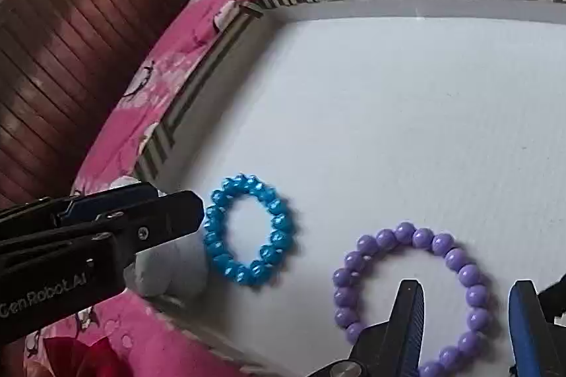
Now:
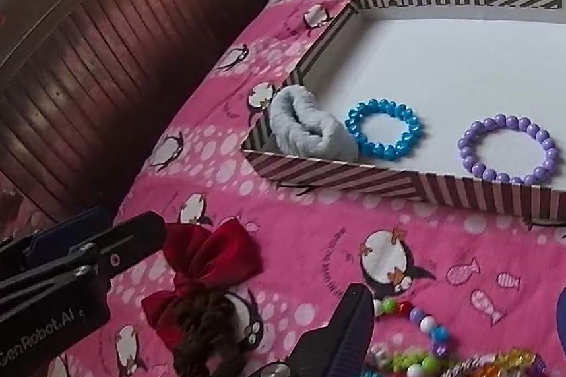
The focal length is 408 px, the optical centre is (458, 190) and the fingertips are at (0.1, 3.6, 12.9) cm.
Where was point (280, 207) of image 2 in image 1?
[148, 325]
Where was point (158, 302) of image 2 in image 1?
out of view
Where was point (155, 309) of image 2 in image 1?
out of view
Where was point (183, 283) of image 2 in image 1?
out of view
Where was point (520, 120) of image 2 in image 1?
[437, 239]
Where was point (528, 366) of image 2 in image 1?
out of view
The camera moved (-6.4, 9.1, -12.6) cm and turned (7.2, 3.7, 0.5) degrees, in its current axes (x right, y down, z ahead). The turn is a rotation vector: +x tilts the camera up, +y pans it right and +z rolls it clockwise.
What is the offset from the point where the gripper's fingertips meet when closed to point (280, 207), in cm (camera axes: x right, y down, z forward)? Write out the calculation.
In image 1: (148, 325)
Lens distortion: too large to triangulate
Depth by eye ≈ 28.4 cm
Right of the camera ≈ -13.3 cm
Down from the camera ≈ 1.3 cm
From the fingertips = (right, down, depth) - fingertips = (-13.3, 1.3, 28.4) - (0.1, 3.6, 12.9) = (-13.4, -2.3, 15.5) cm
Is that point where the fingertips would close? no
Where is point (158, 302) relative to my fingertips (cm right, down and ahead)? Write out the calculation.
In image 1: out of view, so can't triangulate
Depth by eye ≈ 22.4 cm
Right of the camera ≈ -21.3 cm
Down from the camera ≈ 7.9 cm
From the fingertips = (right, down, depth) - fingertips = (-21.3, 7.9, 22.4) - (0.1, 3.6, 12.9) = (-21.4, 4.3, 9.5) cm
Is that point where the fingertips would close? no
